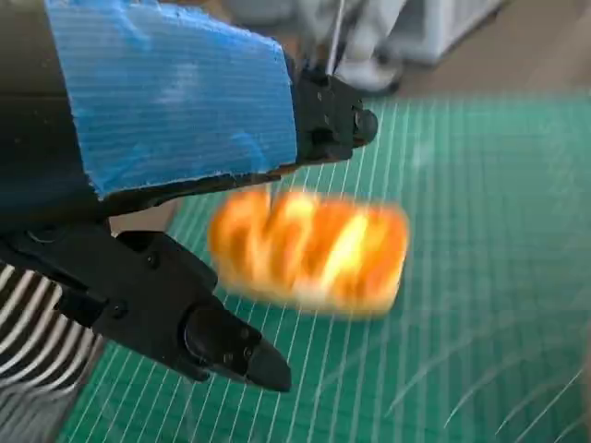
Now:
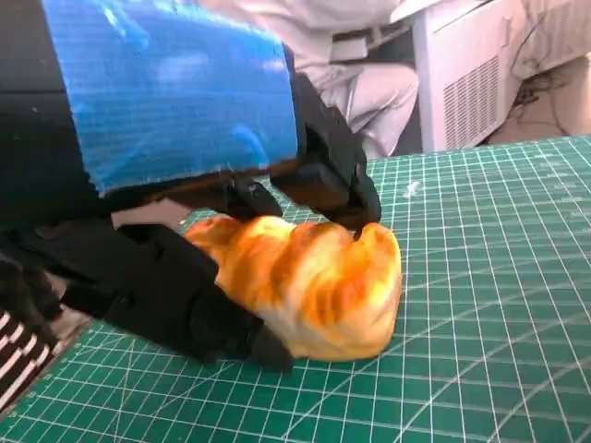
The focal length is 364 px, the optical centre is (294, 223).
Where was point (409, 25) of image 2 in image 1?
out of view
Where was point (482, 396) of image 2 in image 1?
[465, 366]
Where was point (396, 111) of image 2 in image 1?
out of view
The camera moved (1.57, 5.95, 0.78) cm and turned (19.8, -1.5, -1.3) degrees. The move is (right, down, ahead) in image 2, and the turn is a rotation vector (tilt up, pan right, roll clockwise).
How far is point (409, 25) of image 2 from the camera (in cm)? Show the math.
Match in image 1: out of view, so can't triangulate
Depth by eye ≈ 114.0 cm
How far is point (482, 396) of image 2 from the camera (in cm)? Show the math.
Match in image 1: (465, 366)
Lens distortion: small
Corrected for the turn = (465, 366) rotated by (-19.8, 1.5, 1.3) degrees = (514, 552)
Shift in y = 552 - 396 = 156 px
Pixels from centre = 552 - 223 = 329 px
Depth = (focal length × move down - pixels from centre × move ahead) / shift = (364 × 5.95 - 329 × 0.78) / 156 = (2165.8 - 256.62) / 156 = 1909.18 / 156 = 12.2 cm
